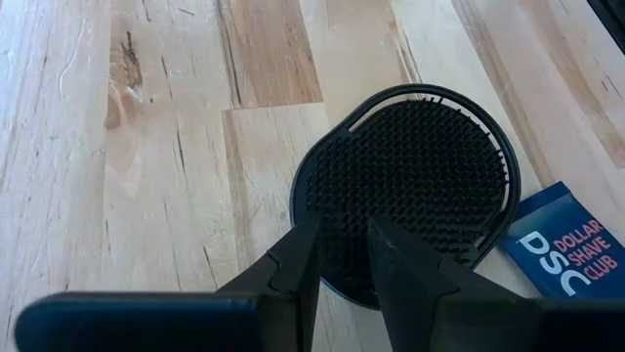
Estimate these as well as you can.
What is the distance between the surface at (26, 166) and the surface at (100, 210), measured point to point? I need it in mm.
Looks like 31 millimetres.
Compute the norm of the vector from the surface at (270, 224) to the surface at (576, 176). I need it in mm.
Estimated: 135 millimetres.
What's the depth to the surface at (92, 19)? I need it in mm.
Close to 135 millimetres.
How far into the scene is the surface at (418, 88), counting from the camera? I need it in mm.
135 millimetres, roughly.
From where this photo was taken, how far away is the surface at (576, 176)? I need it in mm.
139 millimetres from the camera.
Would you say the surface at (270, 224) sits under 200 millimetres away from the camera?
yes
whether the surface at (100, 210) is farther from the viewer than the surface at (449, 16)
no
